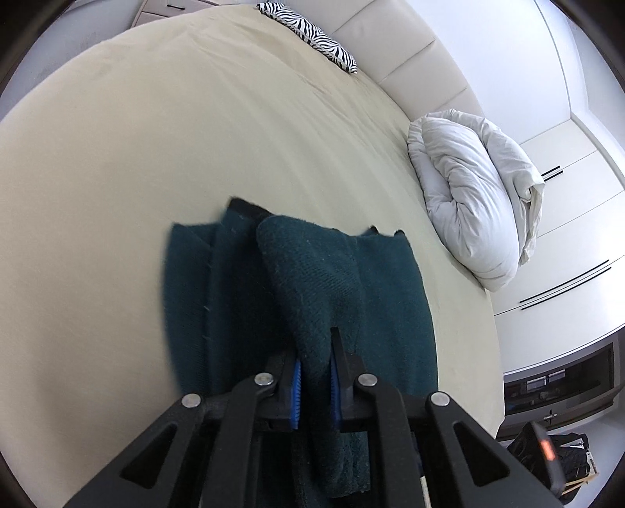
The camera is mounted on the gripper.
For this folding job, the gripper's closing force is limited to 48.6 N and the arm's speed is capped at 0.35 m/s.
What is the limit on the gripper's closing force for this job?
The closing force is limited to 48.6 N.
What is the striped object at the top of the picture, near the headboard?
A small zebra-print pillow
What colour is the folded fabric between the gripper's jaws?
The folded fabric is dark green, with a teal tint.
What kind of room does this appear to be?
A bedroom
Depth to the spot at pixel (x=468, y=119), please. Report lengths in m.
0.63 meters
